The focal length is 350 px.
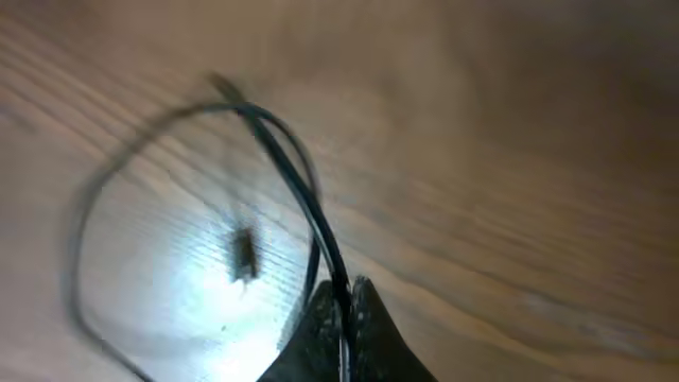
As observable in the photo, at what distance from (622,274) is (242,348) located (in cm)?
27.7

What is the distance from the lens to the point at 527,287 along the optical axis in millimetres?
238

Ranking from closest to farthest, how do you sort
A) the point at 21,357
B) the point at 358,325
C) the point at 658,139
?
the point at 358,325 → the point at 658,139 → the point at 21,357

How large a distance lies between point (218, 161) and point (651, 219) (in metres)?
0.297

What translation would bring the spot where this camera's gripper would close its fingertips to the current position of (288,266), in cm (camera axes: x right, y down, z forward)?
(-3.5, 2.2, 15.9)

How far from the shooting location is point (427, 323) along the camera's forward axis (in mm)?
248

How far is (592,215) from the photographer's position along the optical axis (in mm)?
228

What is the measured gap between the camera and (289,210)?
0.248m

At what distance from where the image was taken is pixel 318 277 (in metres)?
0.252

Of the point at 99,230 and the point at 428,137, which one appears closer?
the point at 428,137

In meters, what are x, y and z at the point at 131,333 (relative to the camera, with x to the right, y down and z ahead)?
(-0.165, 0.116, 0.274)

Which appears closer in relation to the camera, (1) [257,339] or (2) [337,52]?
(2) [337,52]

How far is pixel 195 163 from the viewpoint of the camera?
25.1 centimetres

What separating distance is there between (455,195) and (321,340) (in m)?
0.189

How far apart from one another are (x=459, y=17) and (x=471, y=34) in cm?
1.3

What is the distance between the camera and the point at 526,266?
236 millimetres

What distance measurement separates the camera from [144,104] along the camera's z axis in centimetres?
24.9

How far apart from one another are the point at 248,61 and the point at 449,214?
6.87 inches

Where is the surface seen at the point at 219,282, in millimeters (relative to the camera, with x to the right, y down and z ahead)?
(-89, 71, 261)

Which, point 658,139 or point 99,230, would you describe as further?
point 99,230

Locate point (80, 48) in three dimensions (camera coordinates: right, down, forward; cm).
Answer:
(-18.6, -10.3, 24.8)

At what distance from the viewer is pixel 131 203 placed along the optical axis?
0.260 meters

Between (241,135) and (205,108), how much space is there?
3.2cm

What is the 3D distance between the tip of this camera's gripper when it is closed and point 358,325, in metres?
0.024

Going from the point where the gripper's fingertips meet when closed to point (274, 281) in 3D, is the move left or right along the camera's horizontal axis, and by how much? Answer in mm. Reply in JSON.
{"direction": "left", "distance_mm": 46}

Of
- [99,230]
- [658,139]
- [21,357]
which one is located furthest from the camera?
[21,357]

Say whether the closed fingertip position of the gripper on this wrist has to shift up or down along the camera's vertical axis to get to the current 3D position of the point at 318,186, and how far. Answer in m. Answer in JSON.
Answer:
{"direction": "up", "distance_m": 0.037}
